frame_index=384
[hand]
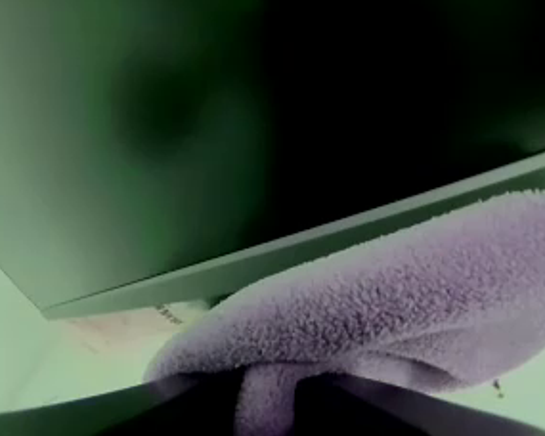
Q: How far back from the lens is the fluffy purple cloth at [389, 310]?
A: 7.7 cm
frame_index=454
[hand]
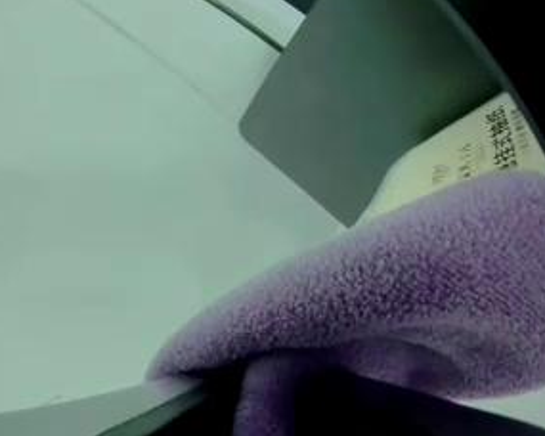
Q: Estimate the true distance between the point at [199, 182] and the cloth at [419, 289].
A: 53.3 cm
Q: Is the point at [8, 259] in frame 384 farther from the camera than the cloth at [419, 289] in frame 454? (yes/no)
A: Yes
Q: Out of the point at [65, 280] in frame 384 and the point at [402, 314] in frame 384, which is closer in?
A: The point at [402, 314] in frame 384
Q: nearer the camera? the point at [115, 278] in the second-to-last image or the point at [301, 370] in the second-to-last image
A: The point at [301, 370] in the second-to-last image
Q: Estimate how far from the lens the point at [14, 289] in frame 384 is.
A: 62.3 cm
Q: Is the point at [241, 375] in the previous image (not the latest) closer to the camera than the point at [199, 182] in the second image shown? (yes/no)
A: Yes
